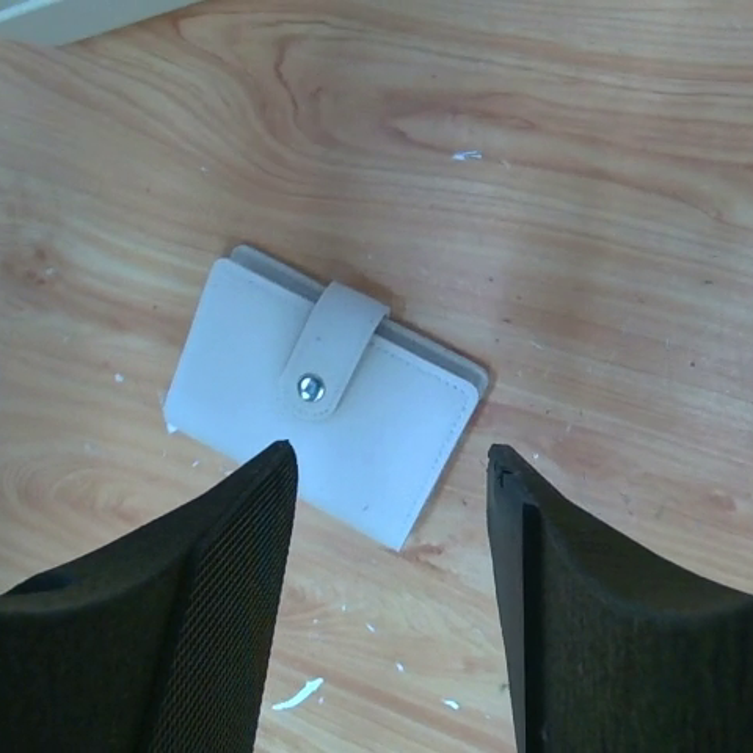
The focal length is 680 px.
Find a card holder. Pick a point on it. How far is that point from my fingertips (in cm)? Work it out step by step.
Where the fingertips would meet: pixel (391, 461), depth ≈ 14.9 cm
Card holder: pixel (306, 372), depth ≈ 23.3 cm
Ahead = object depth - fingertip depth = 23.3 - 14.9 = 8.4 cm
Right of the fingertips ≈ -3.3 cm
Down from the fingertips ≈ -2.0 cm
Distance = √(ahead² + right² + down²) = √(8.4² + (-3.3)² + (-2.0)²) = 9.2 cm
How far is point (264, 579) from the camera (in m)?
0.114
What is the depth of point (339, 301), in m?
0.227
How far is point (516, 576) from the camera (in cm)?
10.3
